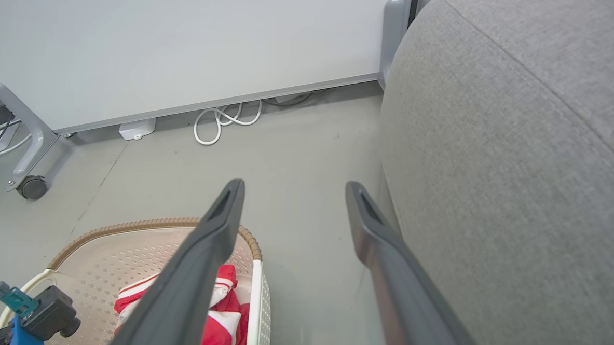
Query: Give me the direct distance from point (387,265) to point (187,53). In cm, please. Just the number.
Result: 63.5
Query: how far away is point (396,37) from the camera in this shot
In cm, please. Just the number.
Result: 56.6
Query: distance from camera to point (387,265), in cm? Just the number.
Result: 6.8
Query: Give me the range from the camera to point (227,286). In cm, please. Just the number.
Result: 31.5
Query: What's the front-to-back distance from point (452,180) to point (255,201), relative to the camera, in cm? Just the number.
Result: 33.8
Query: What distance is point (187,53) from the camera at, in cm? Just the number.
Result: 55.2
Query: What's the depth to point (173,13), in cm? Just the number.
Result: 49.0
